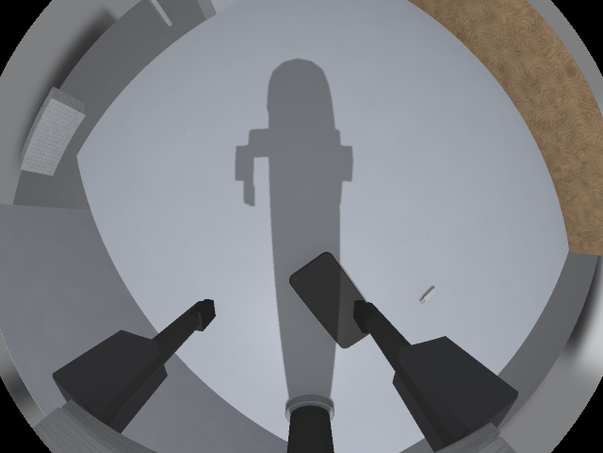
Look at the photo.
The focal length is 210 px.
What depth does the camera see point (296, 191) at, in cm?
29 centimetres.
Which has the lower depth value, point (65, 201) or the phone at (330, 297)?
The phone at (330, 297).
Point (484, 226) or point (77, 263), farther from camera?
Point (77, 263).
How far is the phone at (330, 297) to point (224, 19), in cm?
61 centimetres.
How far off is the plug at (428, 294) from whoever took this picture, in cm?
28 centimetres.
